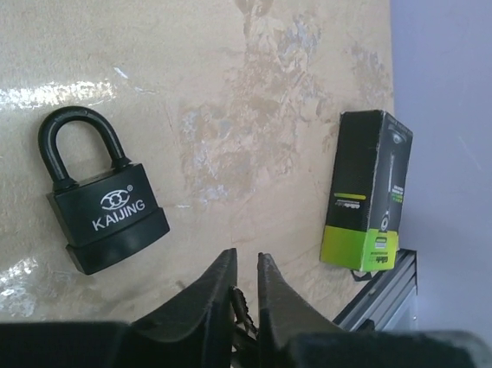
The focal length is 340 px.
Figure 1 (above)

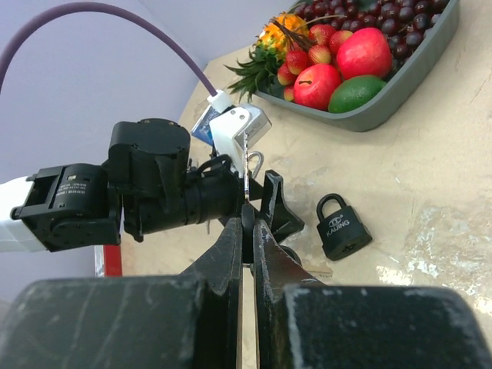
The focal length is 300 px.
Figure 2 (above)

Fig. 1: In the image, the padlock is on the left.
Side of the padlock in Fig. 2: right.
